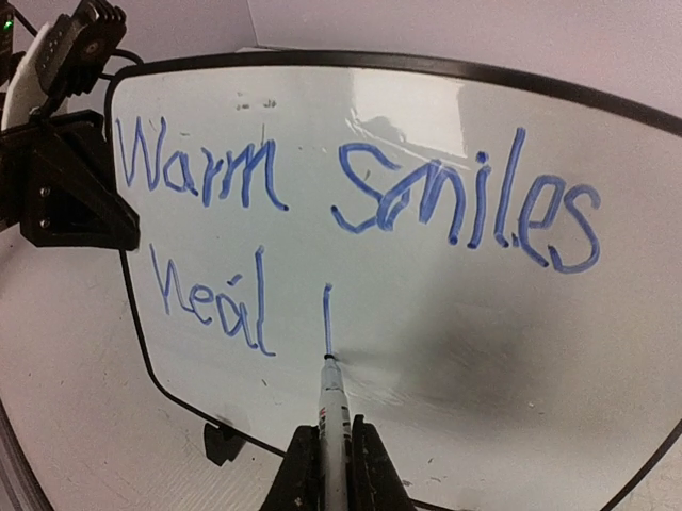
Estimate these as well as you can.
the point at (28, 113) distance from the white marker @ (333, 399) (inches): 8.8
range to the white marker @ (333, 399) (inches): 4.5
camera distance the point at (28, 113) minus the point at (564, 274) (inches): 1.9
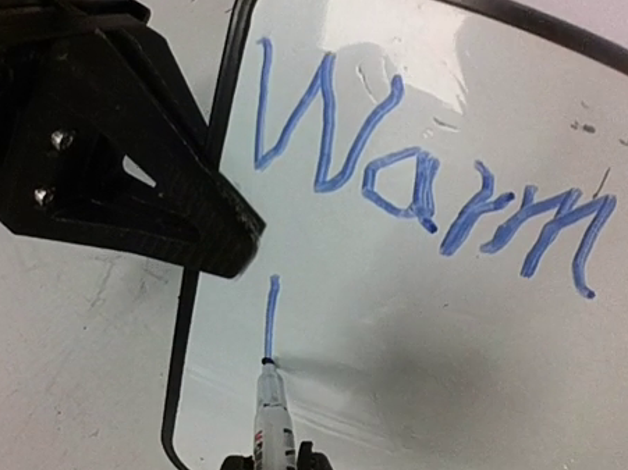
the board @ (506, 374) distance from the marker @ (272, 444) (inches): 2.7
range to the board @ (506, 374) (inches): 4.8
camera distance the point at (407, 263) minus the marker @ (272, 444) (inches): 1.0
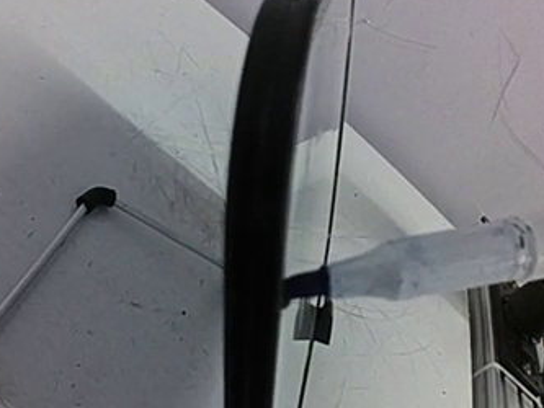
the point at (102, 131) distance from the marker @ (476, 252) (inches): 13.0
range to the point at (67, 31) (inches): 16.6
